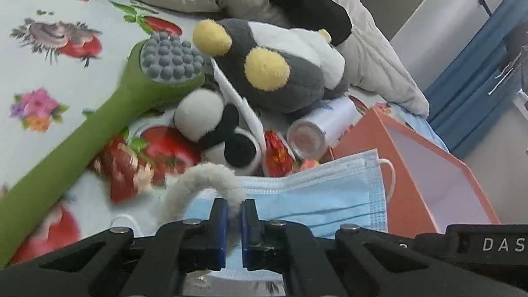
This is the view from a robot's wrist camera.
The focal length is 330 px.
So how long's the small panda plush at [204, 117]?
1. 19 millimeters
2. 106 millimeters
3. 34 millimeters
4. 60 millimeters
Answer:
2
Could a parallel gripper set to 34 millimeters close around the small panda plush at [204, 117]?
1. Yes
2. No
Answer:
2
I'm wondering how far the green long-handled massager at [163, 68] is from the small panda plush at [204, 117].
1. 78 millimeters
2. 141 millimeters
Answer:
1
